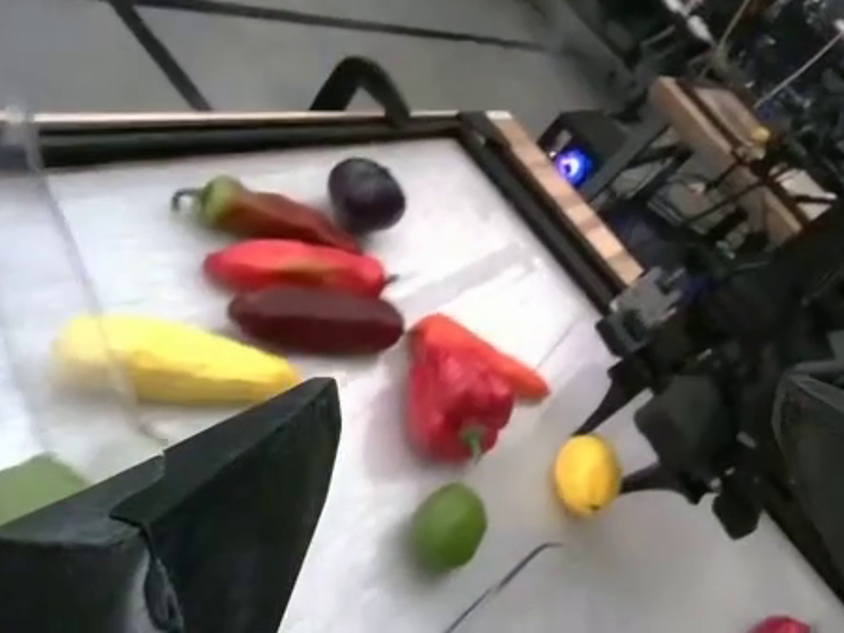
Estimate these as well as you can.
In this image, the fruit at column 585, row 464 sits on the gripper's right.
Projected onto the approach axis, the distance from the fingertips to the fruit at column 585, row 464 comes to 30.7 cm.
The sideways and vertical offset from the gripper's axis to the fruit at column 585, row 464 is 5.4 cm to the right and 22.5 cm down.
